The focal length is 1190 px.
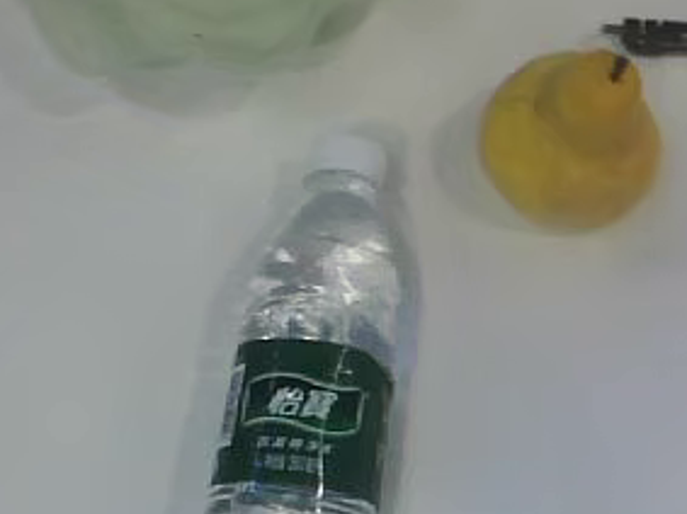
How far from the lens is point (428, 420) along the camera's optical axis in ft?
1.563

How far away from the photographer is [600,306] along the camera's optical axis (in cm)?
48.4

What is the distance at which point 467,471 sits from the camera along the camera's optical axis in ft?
1.528

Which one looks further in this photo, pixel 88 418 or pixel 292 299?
pixel 88 418

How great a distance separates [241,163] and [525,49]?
137 mm

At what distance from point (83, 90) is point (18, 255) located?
3.27 inches

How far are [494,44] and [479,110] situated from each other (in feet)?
0.113

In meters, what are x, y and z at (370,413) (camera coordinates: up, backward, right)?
(-0.057, -0.437, 0.010)

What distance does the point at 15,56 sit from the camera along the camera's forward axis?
576 mm

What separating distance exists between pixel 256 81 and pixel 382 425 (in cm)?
18.5

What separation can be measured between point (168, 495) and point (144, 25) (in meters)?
0.216

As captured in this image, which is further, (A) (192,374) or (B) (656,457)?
(A) (192,374)

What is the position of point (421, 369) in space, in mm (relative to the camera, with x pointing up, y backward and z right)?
(-46, -485, 31)

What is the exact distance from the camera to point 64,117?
56.0 cm

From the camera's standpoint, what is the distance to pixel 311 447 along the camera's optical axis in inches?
16.60

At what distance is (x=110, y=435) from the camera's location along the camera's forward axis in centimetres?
49.6

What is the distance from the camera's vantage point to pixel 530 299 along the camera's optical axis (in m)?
0.490

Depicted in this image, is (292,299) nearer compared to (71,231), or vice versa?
(292,299)

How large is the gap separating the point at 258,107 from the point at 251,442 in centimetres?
17.9

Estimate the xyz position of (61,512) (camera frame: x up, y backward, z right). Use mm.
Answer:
(-101, -487, -110)

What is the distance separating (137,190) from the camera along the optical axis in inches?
21.23
